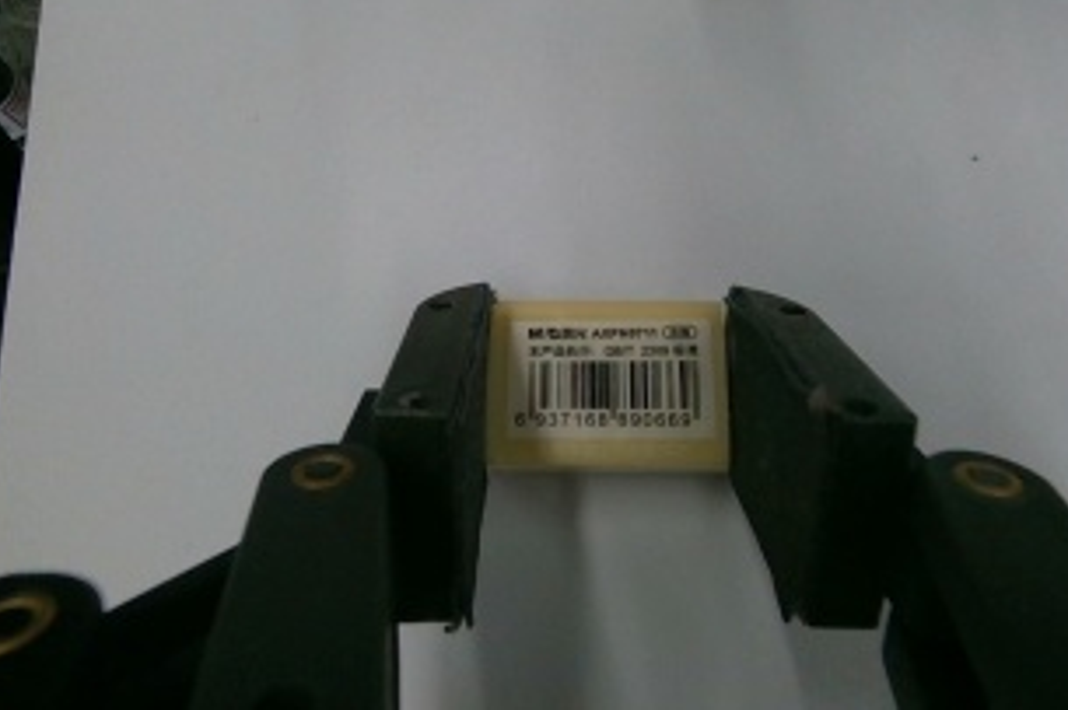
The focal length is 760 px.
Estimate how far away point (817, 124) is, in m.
0.128
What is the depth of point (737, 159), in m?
0.126
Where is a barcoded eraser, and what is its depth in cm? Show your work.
Position in the image: (607, 386)
Edges: (607, 302), (607, 470)
Span in pixels = 470 − 302 = 168 px
Physical span ≈ 2.3 cm
Depth = focal length × physical span / span in pixels = 760 × 2.3 / 168 = 10.4 cm
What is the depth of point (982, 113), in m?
0.127
